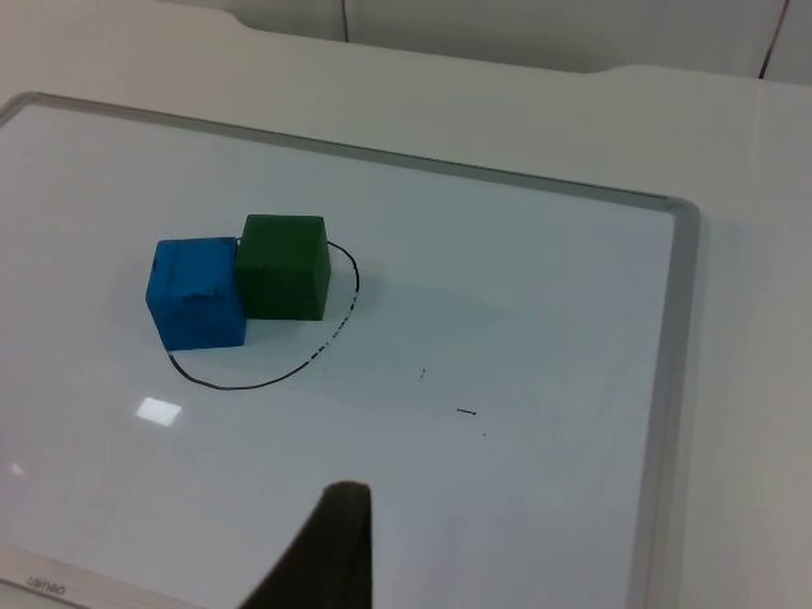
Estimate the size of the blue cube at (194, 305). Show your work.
Actual size ≈ 6.9 cm
Edges: (190, 238), (198, 348)
Size in pixels = √((198 − 190)² + (348 − 238)²) = 110 px
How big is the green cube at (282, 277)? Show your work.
Actual size ≈ 6.5 cm
Edges: (282, 216), (282, 319)
Size in pixels = 319 − 216 = 103 px
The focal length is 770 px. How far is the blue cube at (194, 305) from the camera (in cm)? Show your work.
Distance from the camera = focal length × actual size ÷ size in pixels = 770 × 6.9 ÷ 110 = 48.3 cm
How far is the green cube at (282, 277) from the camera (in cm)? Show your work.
Distance from the camera = focal length × actual size ÷ size in pixels = 770 × 6.5 ÷ 103 = 48.6 cm
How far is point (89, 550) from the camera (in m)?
0.40
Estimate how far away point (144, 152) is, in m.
0.63
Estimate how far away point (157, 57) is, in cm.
73.8
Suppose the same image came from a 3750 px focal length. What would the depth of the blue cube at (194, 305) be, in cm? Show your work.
Distance from the camera = focal length × actual size ÷ size in pixels = 3750 × 6.9 ÷ 110 = 235.2 cm
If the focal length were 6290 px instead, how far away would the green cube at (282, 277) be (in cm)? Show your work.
Distance from the camera = focal length × actual size ÷ size in pixels = 6290 × 6.5 ÷ 103 = 396.9 cm
